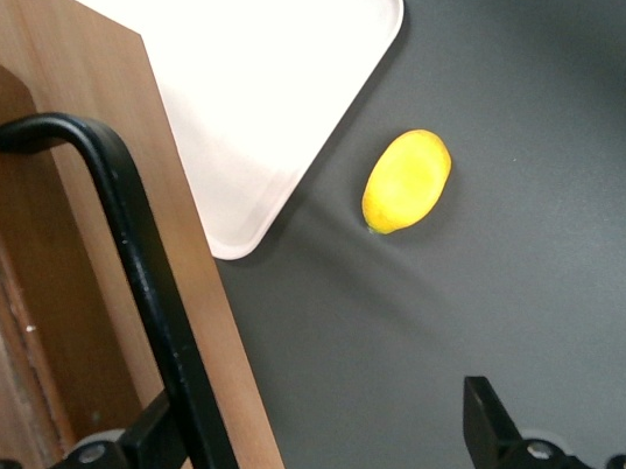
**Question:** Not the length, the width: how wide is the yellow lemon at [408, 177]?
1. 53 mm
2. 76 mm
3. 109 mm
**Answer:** 1

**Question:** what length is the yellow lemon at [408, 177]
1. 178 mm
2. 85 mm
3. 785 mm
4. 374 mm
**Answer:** 2

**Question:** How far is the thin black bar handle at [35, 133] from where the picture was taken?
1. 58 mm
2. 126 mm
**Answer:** 2

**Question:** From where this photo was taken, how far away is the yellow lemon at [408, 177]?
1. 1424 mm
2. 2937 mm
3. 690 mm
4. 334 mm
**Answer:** 4

